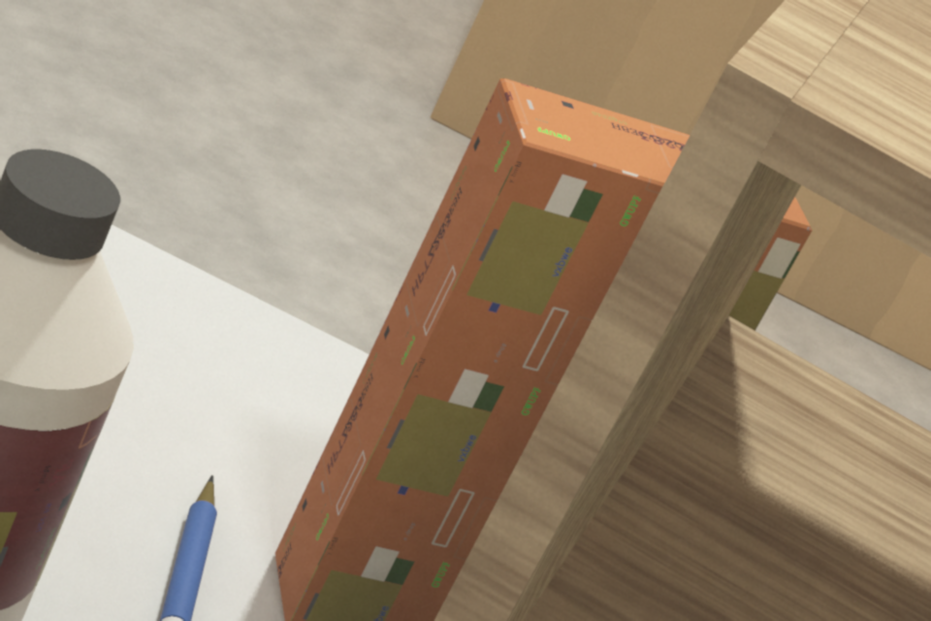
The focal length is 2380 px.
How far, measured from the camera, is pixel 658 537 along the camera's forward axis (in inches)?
20.92

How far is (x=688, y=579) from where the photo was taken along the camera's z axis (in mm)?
522

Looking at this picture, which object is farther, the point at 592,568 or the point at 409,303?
the point at 409,303

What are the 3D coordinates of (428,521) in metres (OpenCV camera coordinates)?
(-0.011, 0.061, 0.692)

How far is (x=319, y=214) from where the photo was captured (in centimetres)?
250.2

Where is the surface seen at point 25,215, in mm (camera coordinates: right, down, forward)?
(-109, -23, 589)

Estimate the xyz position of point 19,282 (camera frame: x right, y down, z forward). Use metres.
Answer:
(-0.111, -0.007, 0.593)

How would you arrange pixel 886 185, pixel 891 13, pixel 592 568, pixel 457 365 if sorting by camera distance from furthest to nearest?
pixel 457 365
pixel 592 568
pixel 891 13
pixel 886 185

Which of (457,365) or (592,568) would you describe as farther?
(457,365)

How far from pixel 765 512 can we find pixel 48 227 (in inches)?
7.44

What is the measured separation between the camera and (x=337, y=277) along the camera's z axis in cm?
240.9

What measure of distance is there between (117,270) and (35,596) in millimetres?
187

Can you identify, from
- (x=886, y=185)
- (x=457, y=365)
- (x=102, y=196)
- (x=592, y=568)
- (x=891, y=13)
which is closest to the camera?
(x=886, y=185)

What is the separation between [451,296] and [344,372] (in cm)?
19.9

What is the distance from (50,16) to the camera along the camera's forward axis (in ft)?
8.612

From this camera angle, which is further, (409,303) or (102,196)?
(409,303)

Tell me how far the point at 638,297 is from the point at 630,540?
14.6cm

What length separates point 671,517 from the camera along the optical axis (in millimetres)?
540

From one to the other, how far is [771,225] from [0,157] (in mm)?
1841

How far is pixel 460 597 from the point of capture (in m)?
0.422

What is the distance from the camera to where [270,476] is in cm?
77.0

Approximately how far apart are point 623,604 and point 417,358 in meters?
0.170

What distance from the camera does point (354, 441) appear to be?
692 mm
